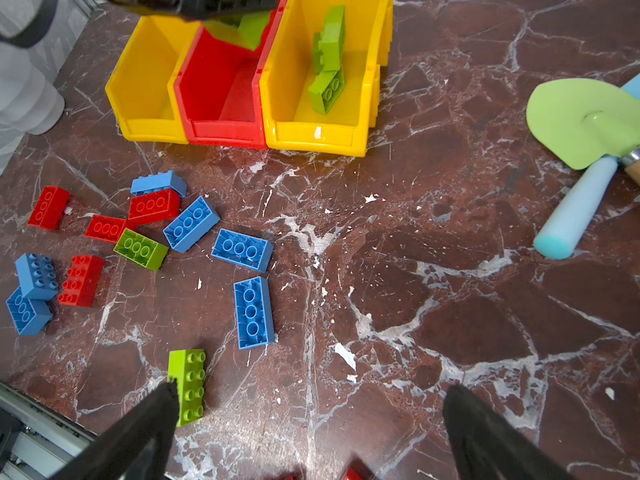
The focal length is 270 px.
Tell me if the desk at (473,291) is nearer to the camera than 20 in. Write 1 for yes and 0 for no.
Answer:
1
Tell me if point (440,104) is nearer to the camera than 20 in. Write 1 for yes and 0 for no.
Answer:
1
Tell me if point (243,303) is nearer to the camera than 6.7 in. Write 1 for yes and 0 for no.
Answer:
0
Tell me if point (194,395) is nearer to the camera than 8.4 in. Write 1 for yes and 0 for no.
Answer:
0
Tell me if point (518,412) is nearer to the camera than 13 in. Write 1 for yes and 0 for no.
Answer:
1
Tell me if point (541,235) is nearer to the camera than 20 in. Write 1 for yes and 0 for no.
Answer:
1
